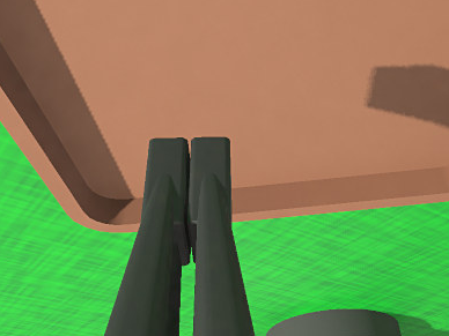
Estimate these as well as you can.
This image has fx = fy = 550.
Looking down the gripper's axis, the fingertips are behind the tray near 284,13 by 4.5 centimetres.
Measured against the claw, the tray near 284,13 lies right.
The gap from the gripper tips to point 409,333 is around 32.5 centimetres.
